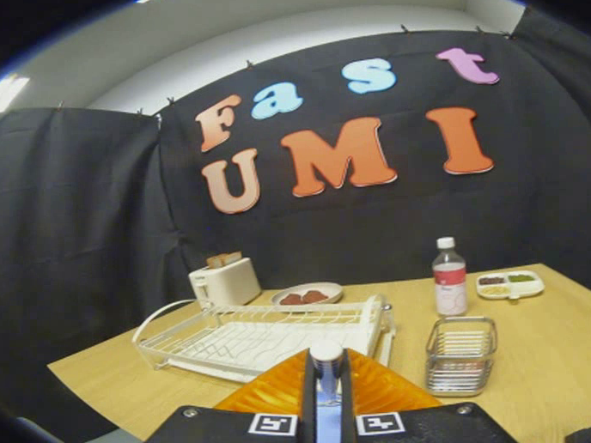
Q: Which is nearer in depth, pixel column 240, row 433 or pixel column 528, row 276?
(A) pixel column 528, row 276
(B) pixel column 240, row 433
A: B
Q: What distance separates pixel column 156, row 75 from the camera?
(A) 238.8 centimeters
(B) 141.3 centimeters
(C) 49.5 centimeters
(D) 83.6 centimeters
A: B
Q: Range to pixel column 167, row 399?
(A) 98.7 centimeters
(B) 30.7 centimeters
(C) 55.1 centimeters
A: B
Q: Need the closer of pixel column 432, row 167 and pixel column 337, row 258 to the camera.
(A) pixel column 337, row 258
(B) pixel column 432, row 167
A: B
Q: From the camera, how far is pixel column 178, row 192?
(A) 114.1 centimeters
(B) 220.9 centimeters
(C) 58.9 centimeters
(D) 30.4 centimeters
A: A
